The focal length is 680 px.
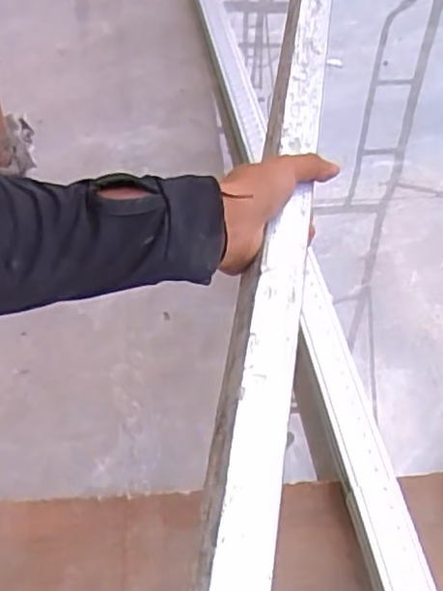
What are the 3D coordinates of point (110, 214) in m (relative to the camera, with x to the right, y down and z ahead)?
(-0.065, -0.047, 0.395)

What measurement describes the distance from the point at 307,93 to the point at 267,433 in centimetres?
32.2

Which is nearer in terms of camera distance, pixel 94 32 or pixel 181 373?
pixel 181 373

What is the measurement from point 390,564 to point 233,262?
0.776 feet

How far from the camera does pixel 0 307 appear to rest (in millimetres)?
389

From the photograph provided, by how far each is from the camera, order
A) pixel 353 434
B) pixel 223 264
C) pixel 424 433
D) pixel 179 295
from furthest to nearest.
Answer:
1. pixel 179 295
2. pixel 424 433
3. pixel 353 434
4. pixel 223 264

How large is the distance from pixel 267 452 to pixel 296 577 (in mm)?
173

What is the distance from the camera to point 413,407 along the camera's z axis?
0.62m

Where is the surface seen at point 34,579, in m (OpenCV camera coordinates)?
(-0.142, 0.216, 0.504)

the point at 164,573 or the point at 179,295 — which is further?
the point at 179,295

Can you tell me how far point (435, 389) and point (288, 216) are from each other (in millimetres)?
260

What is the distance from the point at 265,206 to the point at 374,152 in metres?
0.49

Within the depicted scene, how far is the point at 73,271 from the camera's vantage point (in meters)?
0.39

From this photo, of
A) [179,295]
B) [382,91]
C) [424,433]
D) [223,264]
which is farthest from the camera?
[382,91]

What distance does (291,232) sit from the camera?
485mm

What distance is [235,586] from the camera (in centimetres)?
33.1

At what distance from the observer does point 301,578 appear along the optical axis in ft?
1.64

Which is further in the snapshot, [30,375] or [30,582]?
[30,375]

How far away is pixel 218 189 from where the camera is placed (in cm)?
44.1

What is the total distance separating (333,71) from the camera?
1036 mm

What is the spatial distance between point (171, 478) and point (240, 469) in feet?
0.69

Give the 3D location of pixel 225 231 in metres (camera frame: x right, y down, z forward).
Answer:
(0.002, -0.042, 0.445)

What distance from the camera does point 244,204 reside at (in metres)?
0.45
